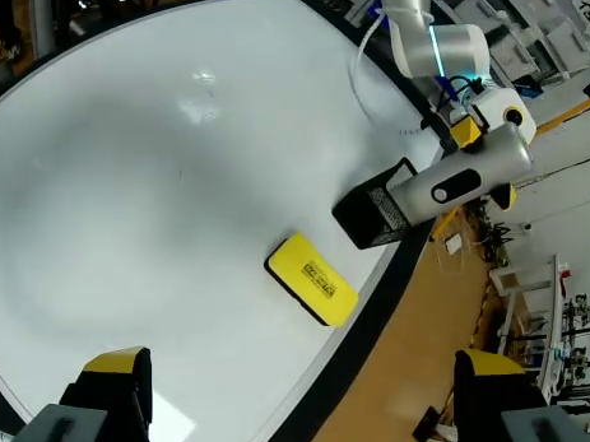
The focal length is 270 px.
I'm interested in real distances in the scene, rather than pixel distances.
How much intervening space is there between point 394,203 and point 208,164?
213 millimetres

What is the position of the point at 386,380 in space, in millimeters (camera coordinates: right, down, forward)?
(492, 852, 1201)

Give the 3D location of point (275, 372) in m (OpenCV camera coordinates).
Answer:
(-0.022, 0.163, 0.256)

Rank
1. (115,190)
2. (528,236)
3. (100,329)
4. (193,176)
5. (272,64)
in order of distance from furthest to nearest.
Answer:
(528,236) → (272,64) → (193,176) → (115,190) → (100,329)

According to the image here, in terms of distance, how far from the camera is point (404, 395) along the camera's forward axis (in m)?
1.215

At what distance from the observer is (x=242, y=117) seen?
1.114ft

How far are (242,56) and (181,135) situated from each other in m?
0.196

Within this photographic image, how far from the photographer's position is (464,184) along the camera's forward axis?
21.1cm

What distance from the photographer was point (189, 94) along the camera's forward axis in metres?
0.314

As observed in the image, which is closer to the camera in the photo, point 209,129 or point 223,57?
point 209,129

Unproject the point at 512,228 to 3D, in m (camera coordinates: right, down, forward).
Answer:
(2.258, 0.038, 2.118)

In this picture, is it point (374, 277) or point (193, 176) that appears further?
point (374, 277)

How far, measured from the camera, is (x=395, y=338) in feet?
4.289

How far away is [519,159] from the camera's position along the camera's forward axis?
0.530 ft

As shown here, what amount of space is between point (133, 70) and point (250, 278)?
0.331m

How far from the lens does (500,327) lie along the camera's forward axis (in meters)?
1.884

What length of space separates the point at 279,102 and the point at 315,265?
9.81 inches

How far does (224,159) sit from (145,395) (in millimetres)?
280

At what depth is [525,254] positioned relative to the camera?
214.4cm

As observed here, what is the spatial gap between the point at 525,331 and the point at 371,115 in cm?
366.8

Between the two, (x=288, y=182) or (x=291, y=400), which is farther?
(x=288, y=182)

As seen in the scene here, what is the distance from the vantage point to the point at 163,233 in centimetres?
25.2

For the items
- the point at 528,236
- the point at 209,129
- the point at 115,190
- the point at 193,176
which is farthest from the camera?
the point at 528,236
